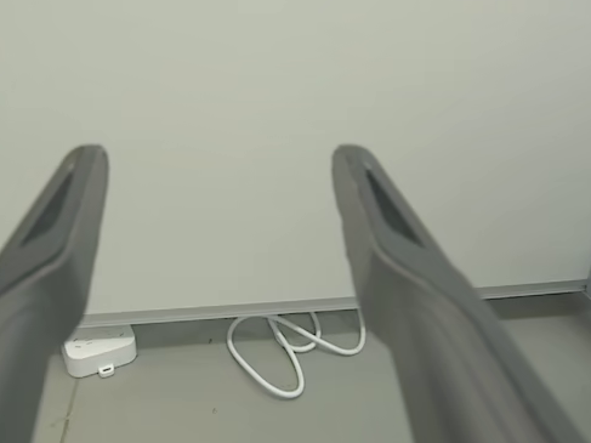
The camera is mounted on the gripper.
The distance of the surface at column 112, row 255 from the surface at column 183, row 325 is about 201 mm.
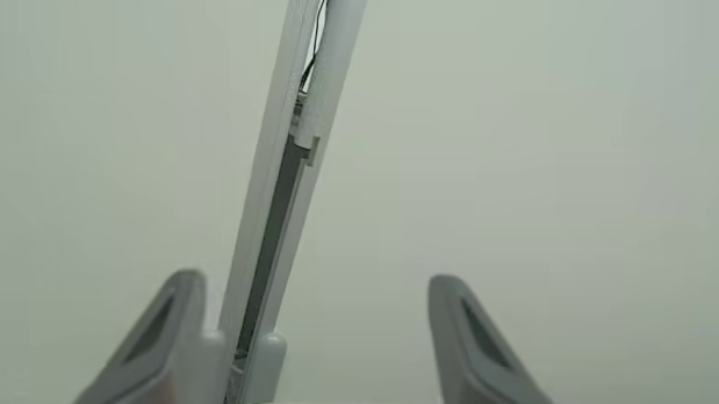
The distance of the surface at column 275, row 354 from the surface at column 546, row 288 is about 396 mm.
